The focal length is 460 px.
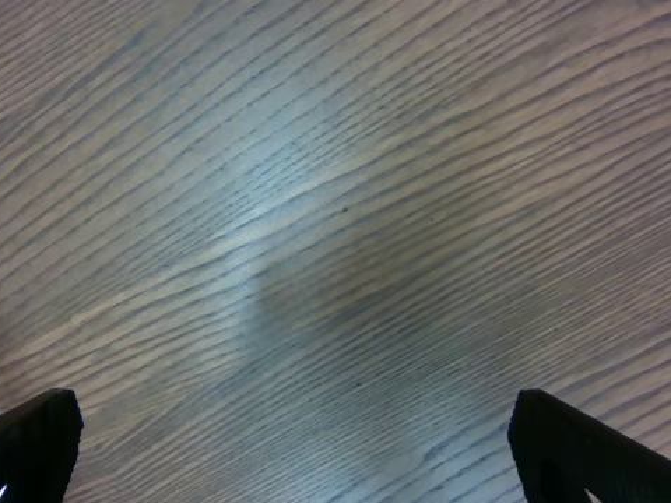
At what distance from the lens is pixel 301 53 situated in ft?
0.80

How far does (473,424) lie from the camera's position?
0.26 metres

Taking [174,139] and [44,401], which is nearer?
[44,401]

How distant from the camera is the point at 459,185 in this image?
0.25m

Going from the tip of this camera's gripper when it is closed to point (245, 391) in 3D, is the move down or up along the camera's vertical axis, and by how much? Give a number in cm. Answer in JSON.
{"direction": "down", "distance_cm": 4.6}

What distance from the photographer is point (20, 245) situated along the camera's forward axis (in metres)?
0.24

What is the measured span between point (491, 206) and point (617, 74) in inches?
3.63

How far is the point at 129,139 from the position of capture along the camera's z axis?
24.3cm

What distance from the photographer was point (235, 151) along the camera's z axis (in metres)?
0.24

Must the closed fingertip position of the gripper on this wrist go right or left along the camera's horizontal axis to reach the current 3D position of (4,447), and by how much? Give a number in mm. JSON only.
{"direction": "left", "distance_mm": 42}

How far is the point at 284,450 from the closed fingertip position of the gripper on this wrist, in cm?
18.5

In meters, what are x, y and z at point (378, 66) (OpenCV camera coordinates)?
(0.022, -0.099, 0.245)

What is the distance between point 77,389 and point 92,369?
16 millimetres

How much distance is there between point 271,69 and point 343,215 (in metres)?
0.09

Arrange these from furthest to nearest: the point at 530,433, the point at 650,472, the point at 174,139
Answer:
1. the point at 174,139
2. the point at 530,433
3. the point at 650,472

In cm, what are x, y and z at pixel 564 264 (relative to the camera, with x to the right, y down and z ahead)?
(12.2, 0.7, 25.7)

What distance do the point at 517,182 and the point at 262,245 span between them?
0.465 ft

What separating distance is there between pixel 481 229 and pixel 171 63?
19.2 cm

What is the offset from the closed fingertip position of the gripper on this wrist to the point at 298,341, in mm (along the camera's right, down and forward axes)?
(-11, 16, 161)

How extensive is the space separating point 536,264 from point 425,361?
7.9cm

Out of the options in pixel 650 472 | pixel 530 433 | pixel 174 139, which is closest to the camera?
pixel 650 472

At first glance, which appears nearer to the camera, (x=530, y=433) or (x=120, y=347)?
(x=530, y=433)

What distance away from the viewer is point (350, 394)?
0.26 metres

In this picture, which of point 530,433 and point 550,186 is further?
point 550,186

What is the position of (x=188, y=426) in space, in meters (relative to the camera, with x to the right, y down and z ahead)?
(-0.086, 0.102, 0.257)

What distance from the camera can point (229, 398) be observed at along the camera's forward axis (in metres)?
0.26

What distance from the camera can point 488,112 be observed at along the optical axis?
0.817ft
